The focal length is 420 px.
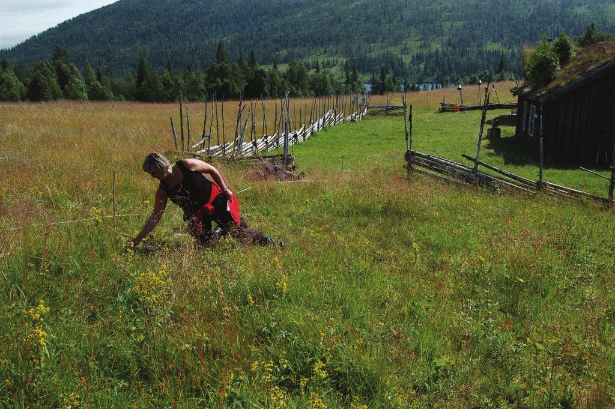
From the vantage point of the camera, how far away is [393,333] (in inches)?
131

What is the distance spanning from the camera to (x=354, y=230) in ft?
19.8

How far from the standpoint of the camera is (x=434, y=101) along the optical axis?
40969mm

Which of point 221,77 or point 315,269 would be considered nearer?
point 315,269

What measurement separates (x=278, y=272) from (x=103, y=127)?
1343 centimetres

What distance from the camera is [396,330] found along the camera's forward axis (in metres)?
3.41

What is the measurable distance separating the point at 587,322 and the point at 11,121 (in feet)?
57.2

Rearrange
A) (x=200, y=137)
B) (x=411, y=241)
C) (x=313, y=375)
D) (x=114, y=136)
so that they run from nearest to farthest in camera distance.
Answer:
(x=313, y=375), (x=411, y=241), (x=114, y=136), (x=200, y=137)

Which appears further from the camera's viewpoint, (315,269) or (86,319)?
(315,269)

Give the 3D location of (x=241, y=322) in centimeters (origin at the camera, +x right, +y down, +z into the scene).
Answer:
(-51, 92, 324)

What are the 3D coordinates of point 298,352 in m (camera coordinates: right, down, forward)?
(-0.06, 1.06, 2.98)

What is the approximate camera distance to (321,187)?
8.53m

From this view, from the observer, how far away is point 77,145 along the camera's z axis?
10703mm

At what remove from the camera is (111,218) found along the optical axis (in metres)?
5.46

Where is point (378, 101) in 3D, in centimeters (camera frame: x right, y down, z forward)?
(748, -1088, 4409)

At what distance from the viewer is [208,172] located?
14.5 ft

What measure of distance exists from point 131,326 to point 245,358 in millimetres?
905

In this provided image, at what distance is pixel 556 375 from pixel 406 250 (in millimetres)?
2472

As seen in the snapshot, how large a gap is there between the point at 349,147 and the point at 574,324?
14.1m

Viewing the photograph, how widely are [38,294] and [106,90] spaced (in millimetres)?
52060

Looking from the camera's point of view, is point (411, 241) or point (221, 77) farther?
point (221, 77)

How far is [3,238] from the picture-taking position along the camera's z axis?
4129mm

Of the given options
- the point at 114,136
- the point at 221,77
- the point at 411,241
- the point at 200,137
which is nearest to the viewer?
the point at 411,241
